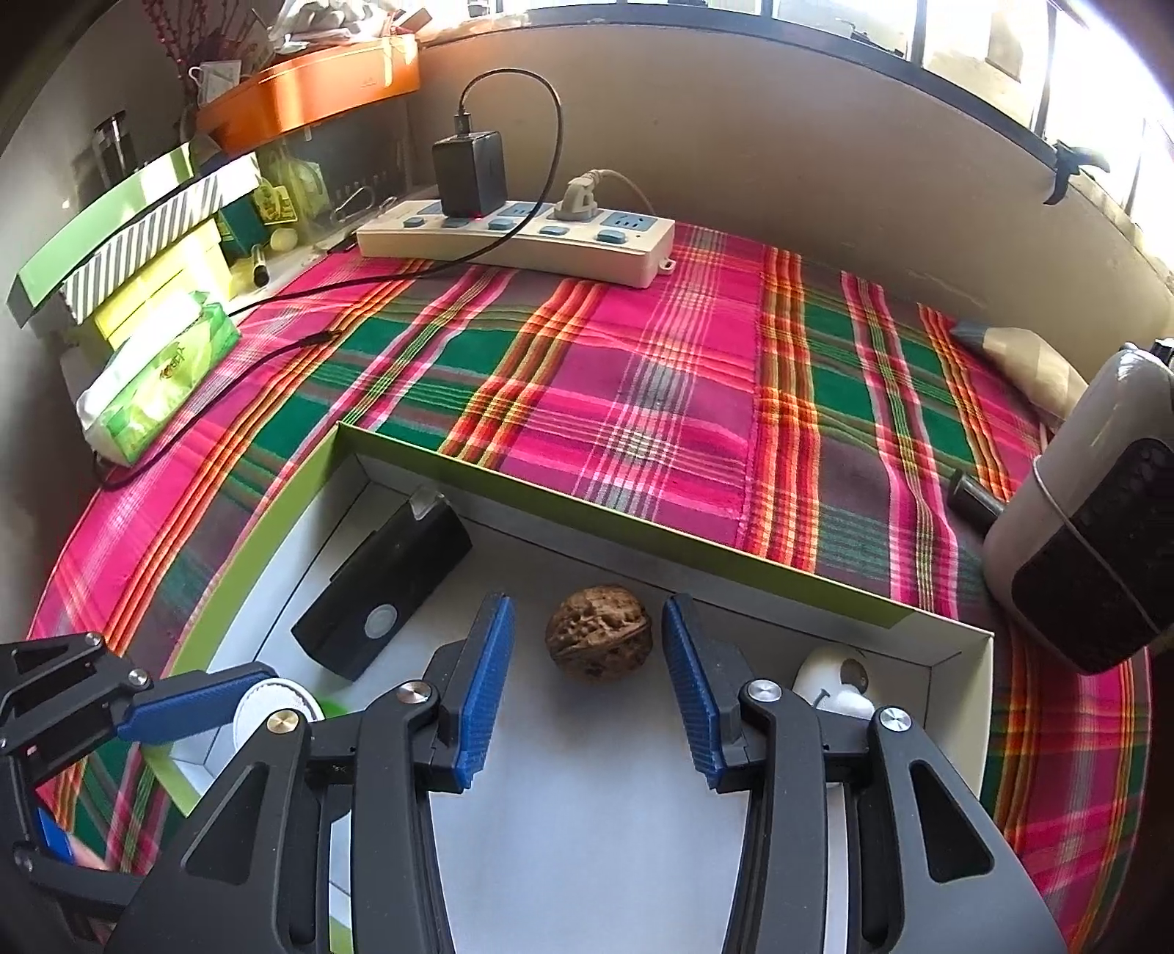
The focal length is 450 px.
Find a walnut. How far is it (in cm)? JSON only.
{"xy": [601, 630], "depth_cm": 11.4}
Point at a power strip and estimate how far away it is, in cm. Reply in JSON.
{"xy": [617, 246], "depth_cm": 24.5}
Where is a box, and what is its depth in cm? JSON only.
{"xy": [588, 836], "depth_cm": 10.1}
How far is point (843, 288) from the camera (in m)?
0.280
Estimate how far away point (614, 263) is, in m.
0.250
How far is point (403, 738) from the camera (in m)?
0.063
